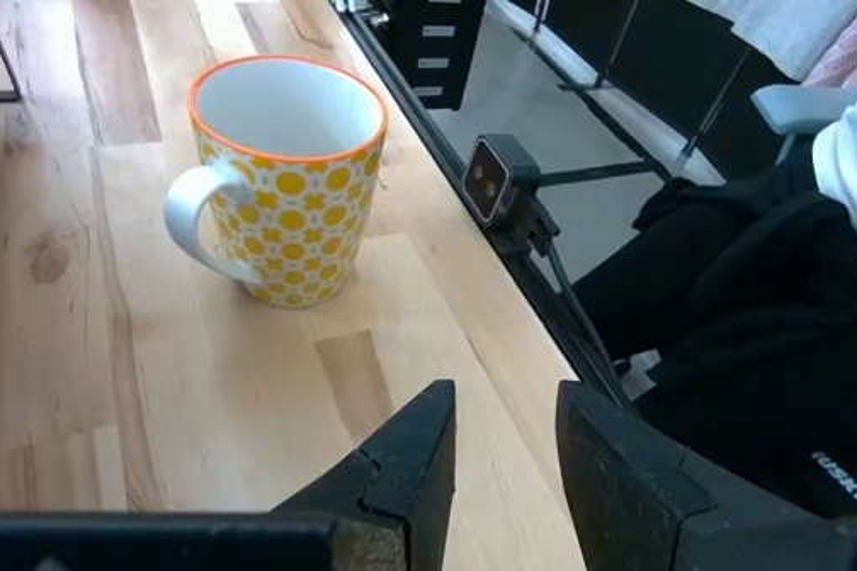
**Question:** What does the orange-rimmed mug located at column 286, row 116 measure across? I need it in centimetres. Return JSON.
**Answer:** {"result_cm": 7.5}

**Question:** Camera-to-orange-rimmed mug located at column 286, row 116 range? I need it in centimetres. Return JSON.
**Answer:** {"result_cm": 27.6}

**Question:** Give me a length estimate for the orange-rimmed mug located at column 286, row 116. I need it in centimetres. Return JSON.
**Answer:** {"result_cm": 11.7}

